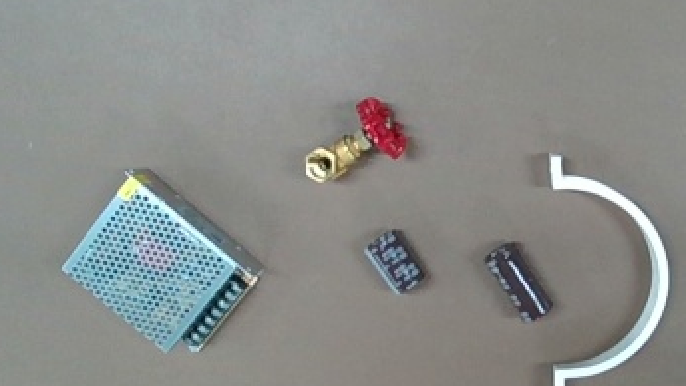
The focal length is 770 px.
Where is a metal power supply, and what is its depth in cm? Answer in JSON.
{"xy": [154, 261], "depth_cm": 61.4}
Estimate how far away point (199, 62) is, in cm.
61.9
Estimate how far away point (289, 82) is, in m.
0.619
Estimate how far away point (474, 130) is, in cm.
61.8
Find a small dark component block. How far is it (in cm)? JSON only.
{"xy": [508, 263], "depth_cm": 60.8}
